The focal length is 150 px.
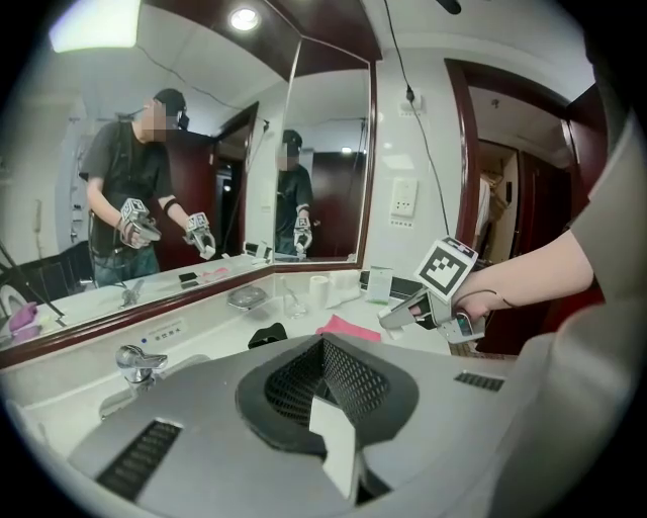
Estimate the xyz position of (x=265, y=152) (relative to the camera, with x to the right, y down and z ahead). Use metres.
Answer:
(-0.336, -0.644, 0.813)

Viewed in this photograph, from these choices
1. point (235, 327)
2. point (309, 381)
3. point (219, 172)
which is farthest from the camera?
point (219, 172)

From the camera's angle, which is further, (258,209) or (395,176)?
(258,209)

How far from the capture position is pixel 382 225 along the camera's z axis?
0.60 m

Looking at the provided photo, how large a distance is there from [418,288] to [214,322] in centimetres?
72.7

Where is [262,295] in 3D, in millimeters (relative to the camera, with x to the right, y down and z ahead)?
(-162, 114, 410)

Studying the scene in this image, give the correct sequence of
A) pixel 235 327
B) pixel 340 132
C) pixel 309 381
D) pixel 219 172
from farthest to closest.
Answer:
pixel 219 172 > pixel 340 132 > pixel 235 327 > pixel 309 381

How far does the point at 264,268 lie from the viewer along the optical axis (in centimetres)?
49.1

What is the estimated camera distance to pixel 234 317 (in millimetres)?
403

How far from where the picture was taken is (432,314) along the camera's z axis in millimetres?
183

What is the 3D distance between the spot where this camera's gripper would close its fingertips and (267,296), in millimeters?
348

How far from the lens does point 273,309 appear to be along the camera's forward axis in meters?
0.49

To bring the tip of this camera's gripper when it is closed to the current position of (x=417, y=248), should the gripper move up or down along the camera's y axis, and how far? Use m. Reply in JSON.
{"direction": "up", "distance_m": 0.082}

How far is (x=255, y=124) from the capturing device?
2.693ft

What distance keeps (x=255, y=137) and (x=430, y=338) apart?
4.565 ft

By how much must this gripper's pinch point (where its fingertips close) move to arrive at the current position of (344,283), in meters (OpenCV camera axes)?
(0.091, 0.059, 0.488)

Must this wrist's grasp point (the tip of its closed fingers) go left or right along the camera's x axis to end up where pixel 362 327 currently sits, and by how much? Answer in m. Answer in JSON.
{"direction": "right", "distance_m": 0.124}

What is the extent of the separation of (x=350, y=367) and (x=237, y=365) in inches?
2.33

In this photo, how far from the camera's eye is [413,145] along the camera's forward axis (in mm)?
468

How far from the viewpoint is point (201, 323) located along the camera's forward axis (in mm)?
314

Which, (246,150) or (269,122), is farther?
(246,150)

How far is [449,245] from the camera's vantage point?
0.577 ft

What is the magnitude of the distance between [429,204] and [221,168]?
5.991 ft

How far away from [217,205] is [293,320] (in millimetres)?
1570

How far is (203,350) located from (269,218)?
0.76 m

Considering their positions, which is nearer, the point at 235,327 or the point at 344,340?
the point at 344,340

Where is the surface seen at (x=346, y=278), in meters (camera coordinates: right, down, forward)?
(0.107, 0.093, 0.601)
